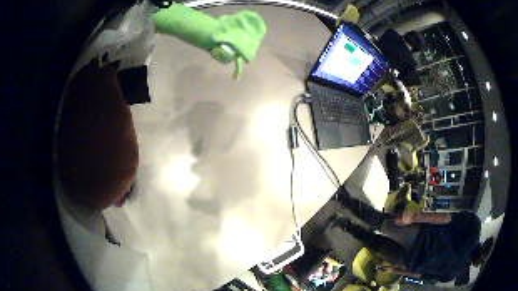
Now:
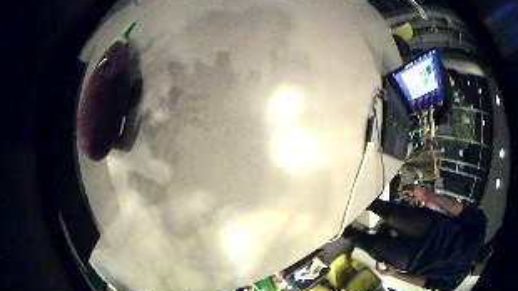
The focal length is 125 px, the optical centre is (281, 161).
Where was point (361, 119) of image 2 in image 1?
[280, 133]
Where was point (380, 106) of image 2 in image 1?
[305, 110]
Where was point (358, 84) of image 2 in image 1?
[270, 105]
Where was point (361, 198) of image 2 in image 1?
[310, 196]
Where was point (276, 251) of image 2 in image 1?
[236, 251]
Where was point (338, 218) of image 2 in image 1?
[287, 218]
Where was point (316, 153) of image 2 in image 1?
[238, 175]
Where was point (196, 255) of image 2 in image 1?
[182, 256]
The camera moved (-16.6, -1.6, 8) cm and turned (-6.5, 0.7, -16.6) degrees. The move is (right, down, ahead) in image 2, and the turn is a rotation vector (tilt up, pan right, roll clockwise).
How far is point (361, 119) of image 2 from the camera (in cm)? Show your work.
Same point in image 1: (280, 133)
Lens distortion: too large to triangulate
Depth ≈ 25.4 cm
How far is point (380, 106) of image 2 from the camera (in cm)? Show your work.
Same point in image 1: (305, 110)
Lens distortion: too large to triangulate
Depth ≈ 28.9 cm
